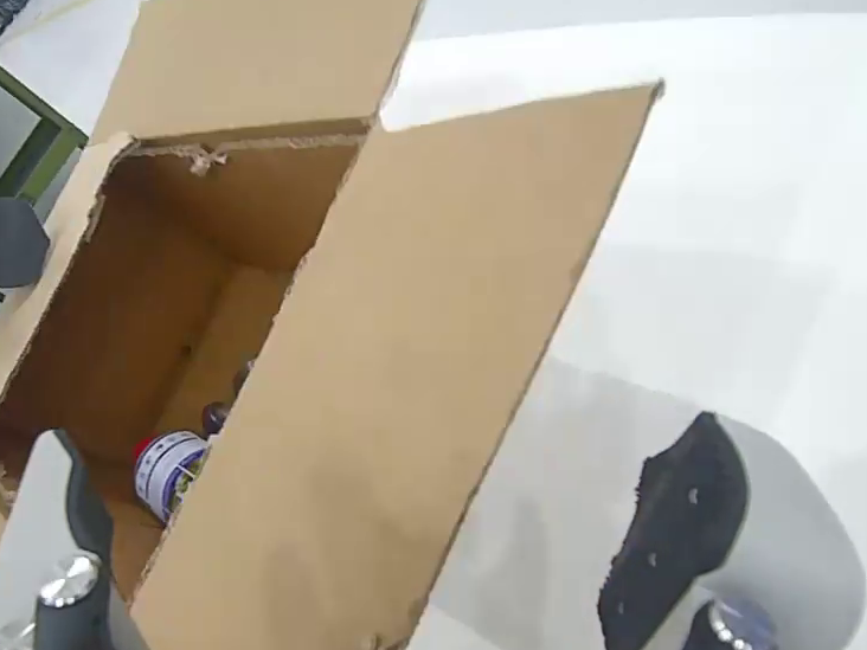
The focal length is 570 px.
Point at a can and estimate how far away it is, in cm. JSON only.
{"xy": [168, 464], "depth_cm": 37.8}
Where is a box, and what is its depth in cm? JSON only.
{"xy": [378, 329], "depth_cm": 16.0}
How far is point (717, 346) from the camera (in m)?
0.27
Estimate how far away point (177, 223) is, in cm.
48.7
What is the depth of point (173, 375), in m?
0.52
